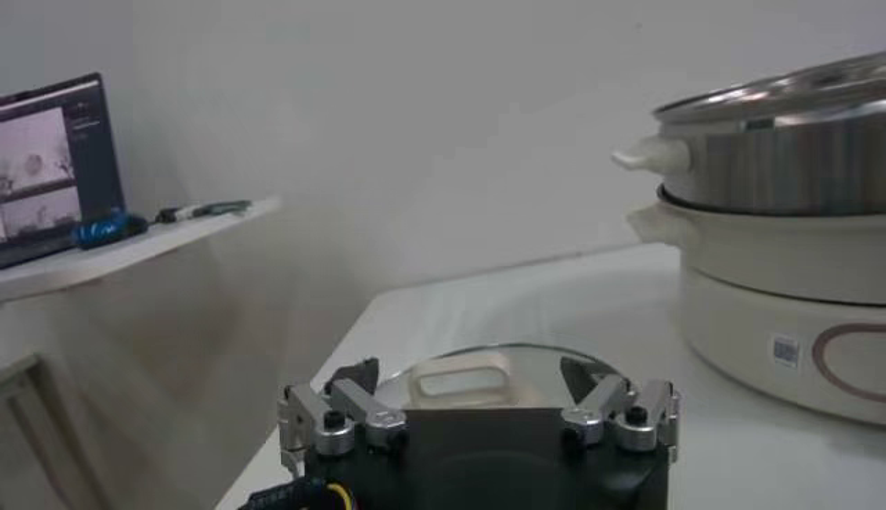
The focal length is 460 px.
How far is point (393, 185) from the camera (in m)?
0.773
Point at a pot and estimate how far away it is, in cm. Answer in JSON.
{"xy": [767, 147], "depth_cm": 27.5}
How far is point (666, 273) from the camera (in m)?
0.608
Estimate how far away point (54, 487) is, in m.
1.030
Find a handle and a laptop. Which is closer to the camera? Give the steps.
Handle: at (659, 154), depth ≈ 34.8 cm
Laptop: at (60, 178), depth ≈ 73.4 cm
Depths: 34.8 < 73.4
Answer: handle
